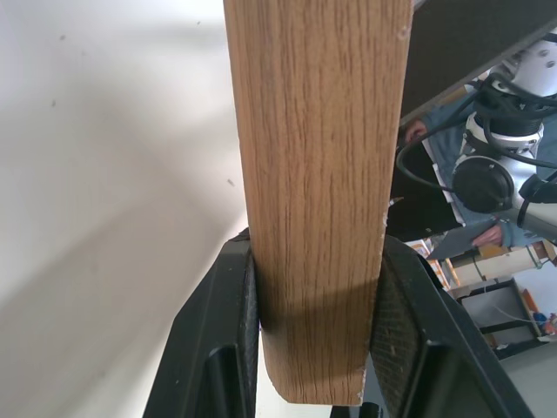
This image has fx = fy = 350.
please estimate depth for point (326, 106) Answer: Approximately 61 mm.
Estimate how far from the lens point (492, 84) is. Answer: Approximately 298 mm.
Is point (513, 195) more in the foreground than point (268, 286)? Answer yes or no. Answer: No.
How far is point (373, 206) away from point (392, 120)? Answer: Approximately 16 mm.
